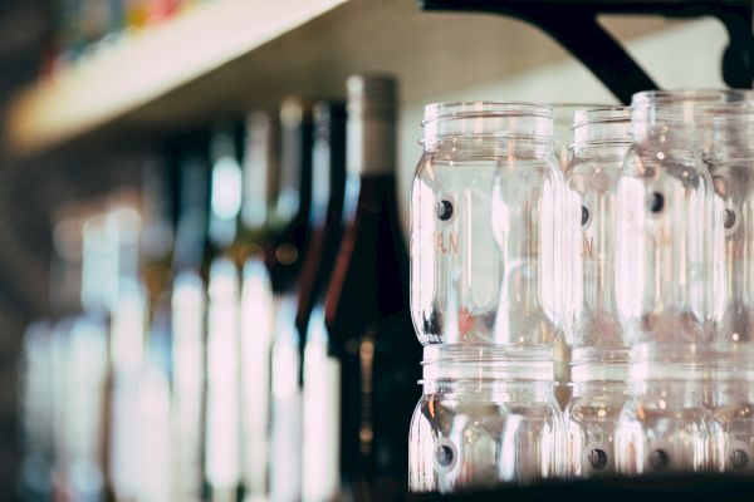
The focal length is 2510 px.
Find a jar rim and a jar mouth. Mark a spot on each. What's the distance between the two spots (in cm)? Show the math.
Jar rim: at (484, 109), depth ≈ 132.0 cm
Jar mouth: at (488, 363), depth ≈ 128.2 cm
Gap in the image plane ≈ 13.2 cm
Depth gap = 132.0 - 128.2 = 3.8 cm
Distance = √(gap in the image plane² + depth gap²) = √(13.2² + 3.8²) = 13.7 cm
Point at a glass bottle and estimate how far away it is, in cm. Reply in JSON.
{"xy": [371, 304], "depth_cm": 170.6}
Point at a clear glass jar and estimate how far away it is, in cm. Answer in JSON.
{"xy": [664, 226], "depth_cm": 121.0}
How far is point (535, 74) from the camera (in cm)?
185.4
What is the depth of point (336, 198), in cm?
184.9
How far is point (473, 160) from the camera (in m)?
1.33
